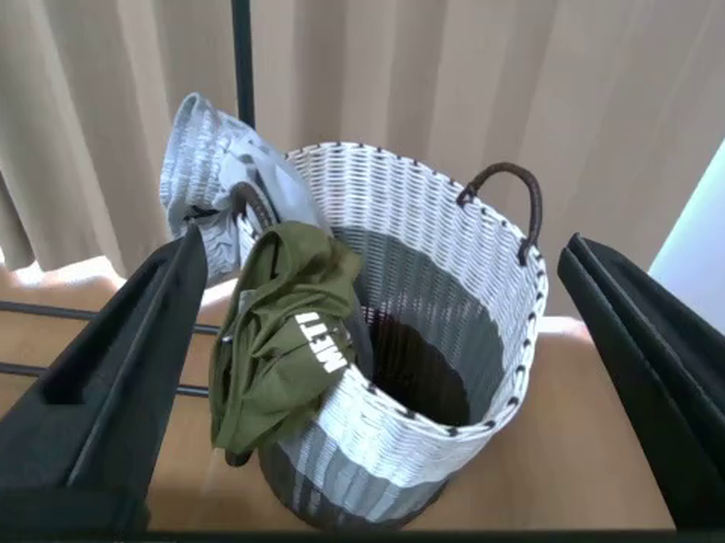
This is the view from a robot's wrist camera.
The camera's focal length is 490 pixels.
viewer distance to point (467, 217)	68.1 centimetres
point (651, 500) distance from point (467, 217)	61.7 centimetres
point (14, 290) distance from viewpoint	109.8 centimetres
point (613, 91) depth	83.9 centimetres
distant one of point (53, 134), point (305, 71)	point (53, 134)
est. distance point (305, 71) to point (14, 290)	85.1 centimetres
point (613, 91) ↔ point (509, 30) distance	21.6 centimetres
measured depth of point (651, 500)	85.1 centimetres
